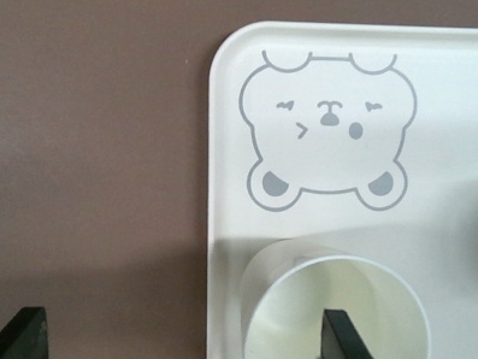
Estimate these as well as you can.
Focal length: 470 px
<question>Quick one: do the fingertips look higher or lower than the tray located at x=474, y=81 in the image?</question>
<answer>lower</answer>
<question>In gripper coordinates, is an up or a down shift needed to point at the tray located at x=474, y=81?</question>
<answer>up</answer>
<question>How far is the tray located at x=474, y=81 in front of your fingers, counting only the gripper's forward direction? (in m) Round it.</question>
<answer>about 0.12 m</answer>
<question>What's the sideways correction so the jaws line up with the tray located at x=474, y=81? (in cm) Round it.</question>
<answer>right by 16 cm</answer>
